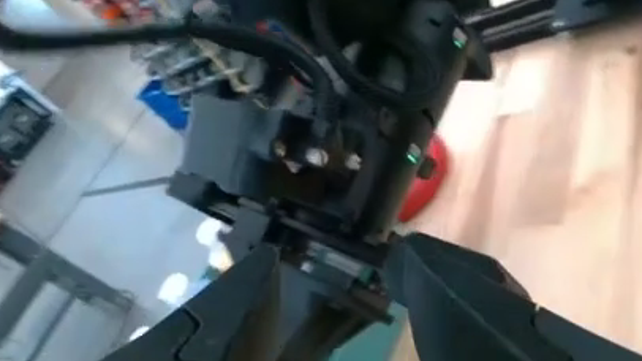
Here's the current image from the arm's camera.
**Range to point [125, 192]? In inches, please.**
154.9 inches.

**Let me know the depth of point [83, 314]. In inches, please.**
116.5 inches.

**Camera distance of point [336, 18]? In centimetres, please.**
21.6 centimetres.

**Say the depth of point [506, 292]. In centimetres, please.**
8.0 centimetres.

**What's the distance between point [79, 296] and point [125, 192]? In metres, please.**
1.156 metres.

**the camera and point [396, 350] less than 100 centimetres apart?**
Yes.

